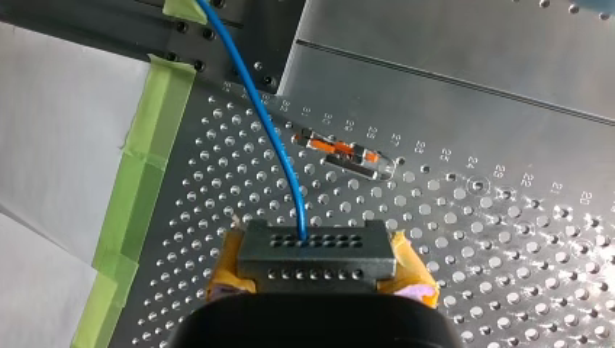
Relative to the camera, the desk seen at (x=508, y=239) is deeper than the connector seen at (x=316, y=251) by 19.9 centimeters.
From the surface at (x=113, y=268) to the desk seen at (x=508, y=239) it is 35.4 centimeters.
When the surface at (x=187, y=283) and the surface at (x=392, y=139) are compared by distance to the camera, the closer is the surface at (x=392, y=139).
